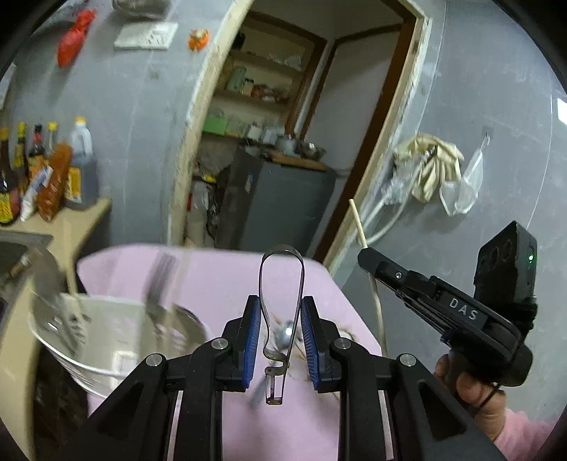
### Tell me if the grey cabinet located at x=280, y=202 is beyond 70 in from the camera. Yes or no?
No

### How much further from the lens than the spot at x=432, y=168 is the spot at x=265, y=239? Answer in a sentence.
The depth of the spot at x=265, y=239 exceeds that of the spot at x=432, y=168 by 26.0 in.

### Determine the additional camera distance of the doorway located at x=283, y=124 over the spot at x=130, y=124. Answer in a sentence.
Behind the spot at x=130, y=124, at a greater camera distance, sits the doorway located at x=283, y=124, by 52.0 in.

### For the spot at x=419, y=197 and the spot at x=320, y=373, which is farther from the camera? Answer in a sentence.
For the spot at x=419, y=197 versus the spot at x=320, y=373, the deeper object is the spot at x=419, y=197.

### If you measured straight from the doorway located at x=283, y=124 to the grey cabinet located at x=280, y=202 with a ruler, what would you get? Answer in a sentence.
As the crow flies, the doorway located at x=283, y=124 to the grey cabinet located at x=280, y=202 is 41.2 in.

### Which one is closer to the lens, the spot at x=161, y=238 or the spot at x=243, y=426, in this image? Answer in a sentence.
Of the spot at x=161, y=238 and the spot at x=243, y=426, the camera is closer to the spot at x=243, y=426.

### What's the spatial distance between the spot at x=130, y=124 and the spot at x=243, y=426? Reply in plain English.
Straight-line distance, the spot at x=130, y=124 to the spot at x=243, y=426: 27.5 in.

